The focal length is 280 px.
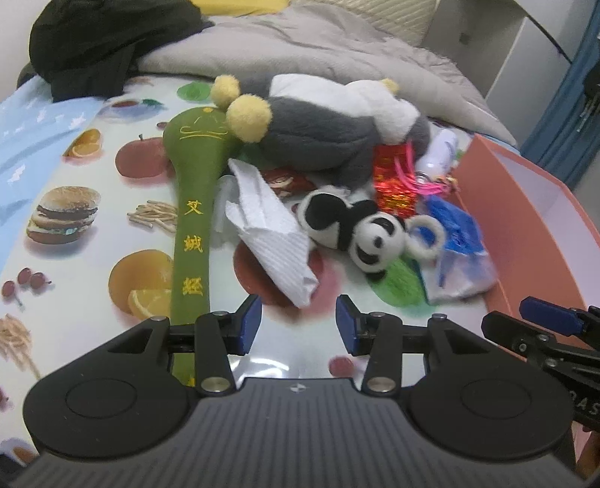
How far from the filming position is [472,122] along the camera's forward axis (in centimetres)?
65.6

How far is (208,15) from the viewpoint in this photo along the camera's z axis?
3.518ft

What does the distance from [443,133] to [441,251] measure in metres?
0.322

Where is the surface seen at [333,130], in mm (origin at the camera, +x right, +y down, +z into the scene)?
(36, -109, 278)

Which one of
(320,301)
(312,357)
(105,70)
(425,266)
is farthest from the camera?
(105,70)

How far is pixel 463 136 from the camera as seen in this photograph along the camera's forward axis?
24.93 inches

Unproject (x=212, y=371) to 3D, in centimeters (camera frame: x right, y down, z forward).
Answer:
(-2.3, 3.5, 6.5)

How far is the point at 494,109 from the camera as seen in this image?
1.526 m

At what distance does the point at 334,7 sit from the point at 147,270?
1.126m

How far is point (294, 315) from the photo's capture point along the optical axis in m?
0.230

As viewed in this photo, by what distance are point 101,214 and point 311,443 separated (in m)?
0.295

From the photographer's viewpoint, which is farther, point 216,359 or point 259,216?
point 259,216

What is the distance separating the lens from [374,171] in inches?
13.69

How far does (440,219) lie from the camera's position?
11.28 inches

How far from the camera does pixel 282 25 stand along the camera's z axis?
71.7cm

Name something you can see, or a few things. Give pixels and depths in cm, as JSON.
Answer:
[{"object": "bed", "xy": [68, 158], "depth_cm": 27.5}, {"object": "crumpled white tissue", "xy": [270, 229], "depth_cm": 23.1}, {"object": "long green plush stick", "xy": [193, 195], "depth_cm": 24.1}, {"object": "small panda plush", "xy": [360, 233], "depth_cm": 24.3}]

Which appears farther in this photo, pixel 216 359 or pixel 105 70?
pixel 105 70

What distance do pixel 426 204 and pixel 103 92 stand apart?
570mm
